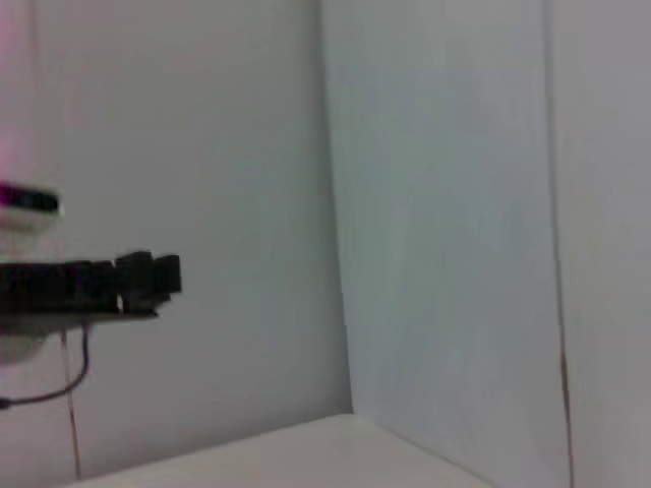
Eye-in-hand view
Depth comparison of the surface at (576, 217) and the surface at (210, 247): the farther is the surface at (210, 247).
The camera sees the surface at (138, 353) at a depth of 0.759 meters.
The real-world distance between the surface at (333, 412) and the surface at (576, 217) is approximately 0.492 meters.
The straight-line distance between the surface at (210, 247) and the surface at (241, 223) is 0.052 meters.
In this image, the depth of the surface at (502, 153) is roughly 0.570 meters.
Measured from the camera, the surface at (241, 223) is 0.808 meters away.
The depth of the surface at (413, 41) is 0.675 meters.
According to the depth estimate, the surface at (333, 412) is 0.873 meters from the camera.
